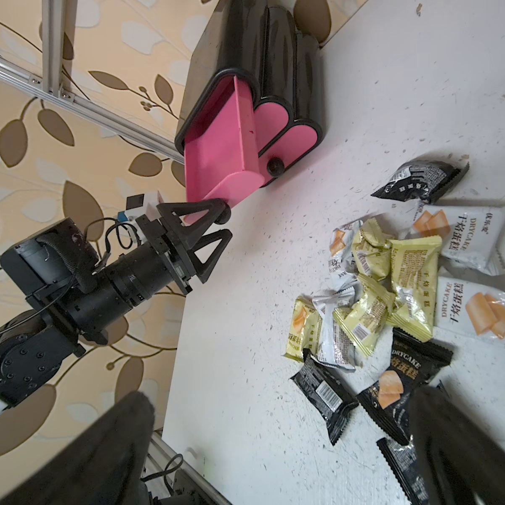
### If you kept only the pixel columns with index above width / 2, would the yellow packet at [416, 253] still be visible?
yes

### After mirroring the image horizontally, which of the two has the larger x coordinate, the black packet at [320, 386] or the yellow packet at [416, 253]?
the black packet

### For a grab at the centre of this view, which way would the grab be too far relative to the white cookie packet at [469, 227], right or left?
left

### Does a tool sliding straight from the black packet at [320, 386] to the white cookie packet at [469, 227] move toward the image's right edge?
yes

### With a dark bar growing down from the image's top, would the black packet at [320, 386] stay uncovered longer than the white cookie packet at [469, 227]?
yes

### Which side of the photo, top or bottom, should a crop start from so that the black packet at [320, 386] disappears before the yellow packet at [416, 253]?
bottom

